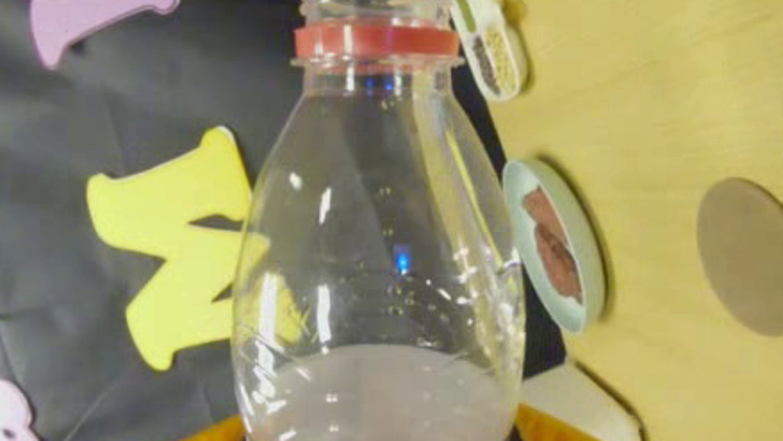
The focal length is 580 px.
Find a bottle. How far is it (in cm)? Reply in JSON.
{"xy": [380, 306], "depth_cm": 9.8}
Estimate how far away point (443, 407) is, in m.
0.100
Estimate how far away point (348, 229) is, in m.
0.099
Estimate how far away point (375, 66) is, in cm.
10.2
